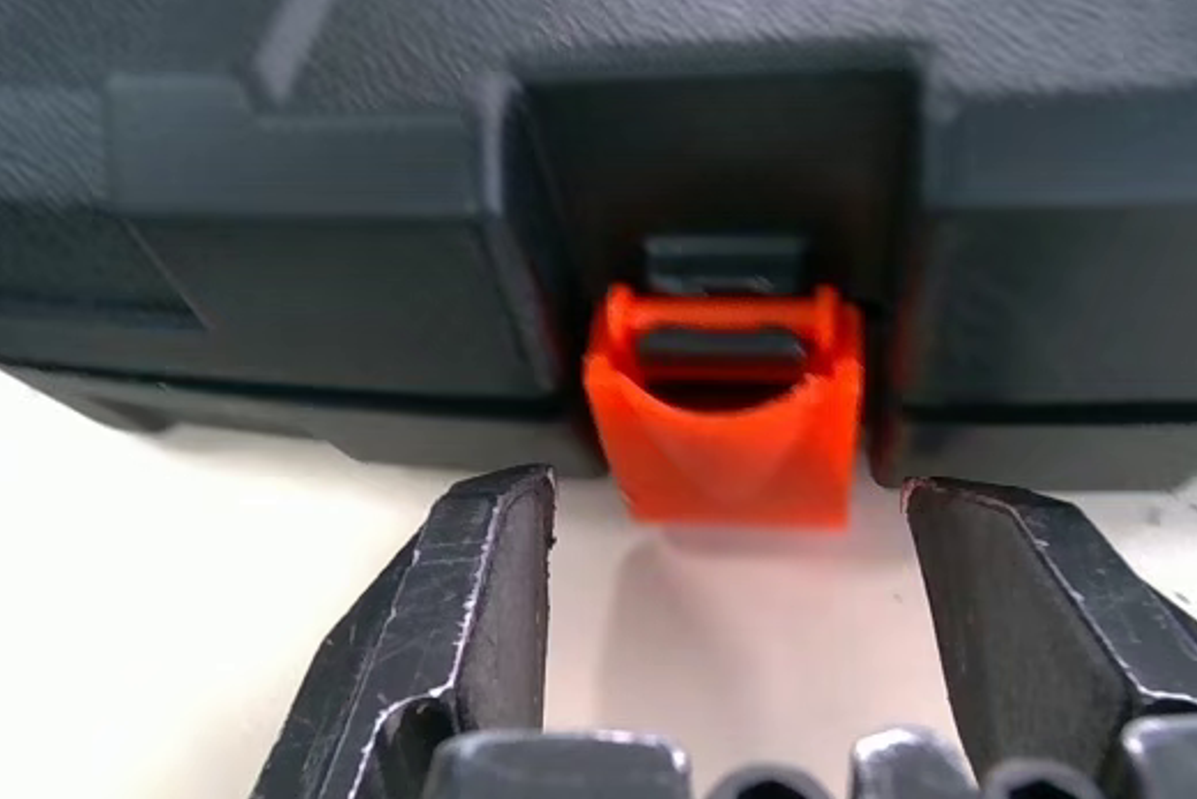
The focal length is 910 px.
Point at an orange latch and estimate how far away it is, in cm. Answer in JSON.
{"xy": [723, 397], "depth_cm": 9.1}
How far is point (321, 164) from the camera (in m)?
0.08
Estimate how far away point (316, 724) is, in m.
0.06
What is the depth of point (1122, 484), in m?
0.10
